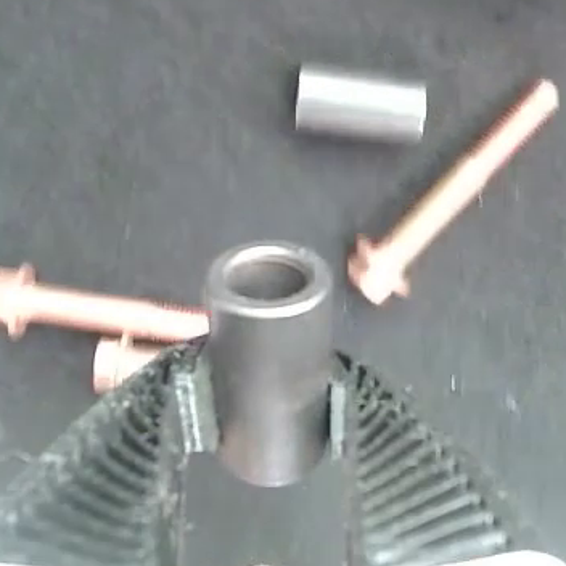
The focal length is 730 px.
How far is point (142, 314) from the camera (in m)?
0.230
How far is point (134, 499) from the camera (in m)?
0.091
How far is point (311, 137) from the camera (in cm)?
21.6
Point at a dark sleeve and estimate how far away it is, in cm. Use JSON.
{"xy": [270, 340], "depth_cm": 10.5}
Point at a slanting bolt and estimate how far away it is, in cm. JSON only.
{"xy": [459, 187], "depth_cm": 20.8}
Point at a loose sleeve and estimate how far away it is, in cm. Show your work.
Location: (362, 103)
Edges: (295, 96), (424, 112)
Size in the image = sqrt((424 - 295)**2 + (112 - 96)**2) = 130 px
Real size ~ 3.6 cm
Distance = focal length * real size / size in the image = 730 * 3.6 / 130 = 20.2 cm
